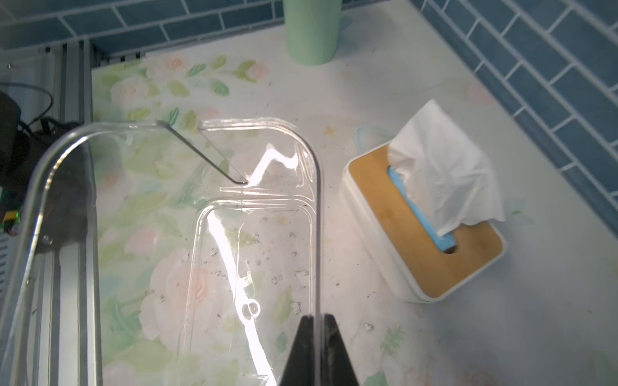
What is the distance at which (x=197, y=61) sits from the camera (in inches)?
17.80

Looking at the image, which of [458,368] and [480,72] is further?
[480,72]

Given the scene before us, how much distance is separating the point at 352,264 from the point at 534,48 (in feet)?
1.642

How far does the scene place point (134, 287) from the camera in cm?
28.7

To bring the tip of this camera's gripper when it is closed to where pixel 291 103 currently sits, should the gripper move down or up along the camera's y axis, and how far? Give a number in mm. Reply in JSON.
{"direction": "up", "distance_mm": 223}

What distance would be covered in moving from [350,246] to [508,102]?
46.2 centimetres

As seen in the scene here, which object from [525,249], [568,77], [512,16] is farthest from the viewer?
[512,16]

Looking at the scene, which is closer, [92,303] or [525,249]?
[92,303]

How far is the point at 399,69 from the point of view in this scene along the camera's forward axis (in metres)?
0.467

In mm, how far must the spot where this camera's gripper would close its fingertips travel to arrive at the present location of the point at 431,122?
206

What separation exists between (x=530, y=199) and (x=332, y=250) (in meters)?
0.342

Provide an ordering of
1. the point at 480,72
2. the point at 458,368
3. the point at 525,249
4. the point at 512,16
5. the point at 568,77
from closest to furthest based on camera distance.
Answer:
the point at 458,368, the point at 525,249, the point at 568,77, the point at 512,16, the point at 480,72

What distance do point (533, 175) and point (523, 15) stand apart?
279 mm

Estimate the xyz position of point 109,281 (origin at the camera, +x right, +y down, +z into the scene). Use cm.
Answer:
(-27.0, 10.1, 28.8)

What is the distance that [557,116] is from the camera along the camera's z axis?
15.25 inches

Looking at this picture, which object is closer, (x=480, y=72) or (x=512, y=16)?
(x=512, y=16)

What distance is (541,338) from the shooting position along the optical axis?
0.280 meters

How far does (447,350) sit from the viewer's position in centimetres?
27.0

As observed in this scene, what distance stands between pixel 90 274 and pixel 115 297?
50mm

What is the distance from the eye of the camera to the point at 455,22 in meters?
0.512

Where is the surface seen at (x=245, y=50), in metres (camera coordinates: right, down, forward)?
(-0.144, -0.301, 0.469)

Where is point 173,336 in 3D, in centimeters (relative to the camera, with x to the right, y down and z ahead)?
(-17.0, 15.7, 26.6)

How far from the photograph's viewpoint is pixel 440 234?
24.8 cm

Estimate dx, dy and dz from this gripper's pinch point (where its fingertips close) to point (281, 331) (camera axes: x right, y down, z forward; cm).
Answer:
(-3.7, 10.0, 17.0)

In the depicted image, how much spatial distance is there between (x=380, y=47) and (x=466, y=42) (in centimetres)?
20.7

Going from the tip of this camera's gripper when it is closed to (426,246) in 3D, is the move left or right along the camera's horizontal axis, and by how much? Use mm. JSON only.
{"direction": "right", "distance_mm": 130}

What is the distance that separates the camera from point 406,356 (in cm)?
26.6
